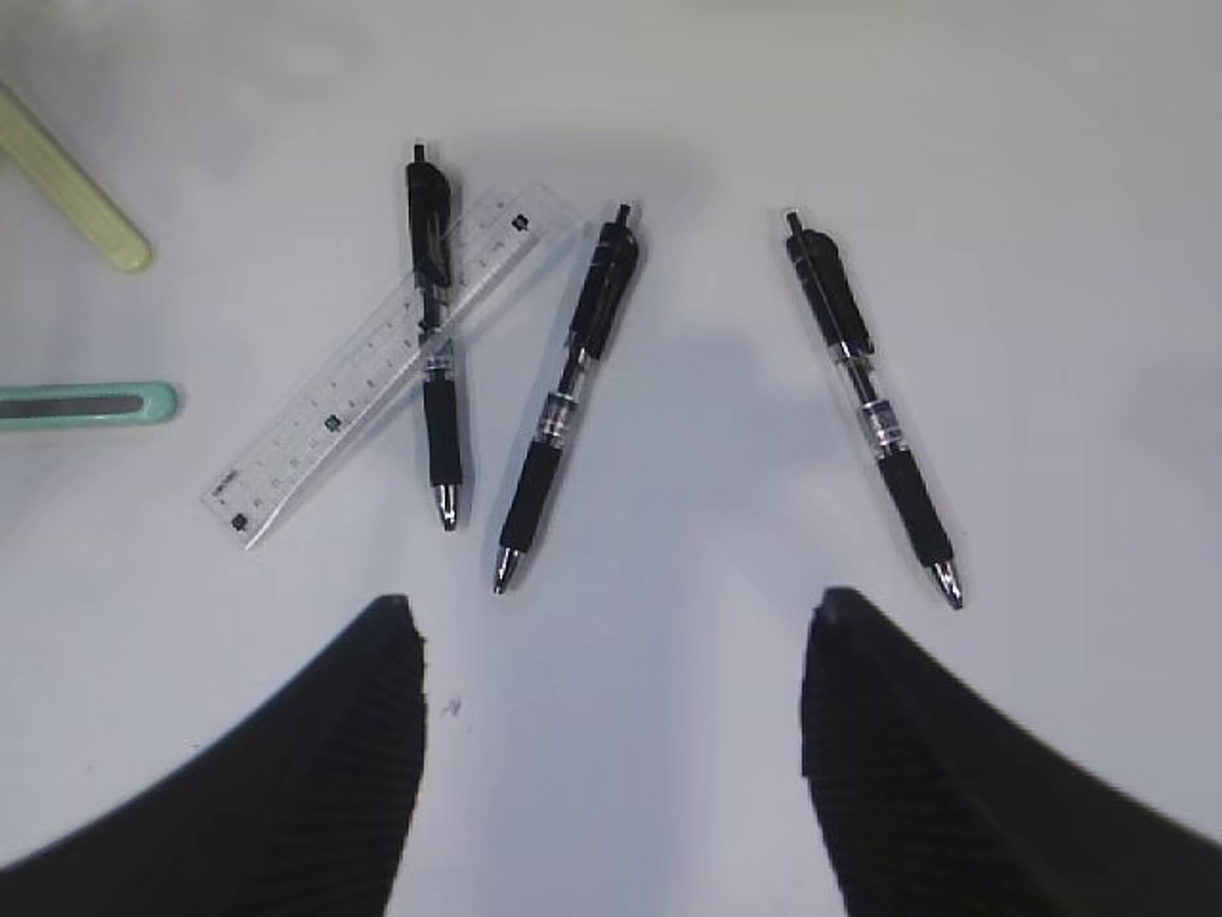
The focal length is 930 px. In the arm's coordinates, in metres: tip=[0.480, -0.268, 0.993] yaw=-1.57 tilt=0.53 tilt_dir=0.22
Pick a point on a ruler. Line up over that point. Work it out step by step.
Ruler: pixel (371, 371)
Going straight down, the gripper lands at: (669, 546)
Error right in the image ≈ -0.108 m
Error up in the image ≈ 0.063 m
Image right, in the arm's axes = (cos(yaw), sin(yaw)) = (cos(-1.57), sin(-1.57)) = (0.001, -1.000)
Image up, in the arm's axes = (-sin(yaw), cos(yaw)) = (1.000, 0.001)
Move = error right · image right + error up · image up = -0.108 · (0.001, -1.000) + 0.063 · (1.000, 0.001) = (0.063, 0.108) m
New position = tip + move = (0.480, -0.268) + (0.063, 0.108) = (0.543, -0.160) m
Distance to move = √(0.063² + 0.108²) = 0.125 m
Already lined up (within 0.02 m)? 0.125 ≥ 0.02, so no
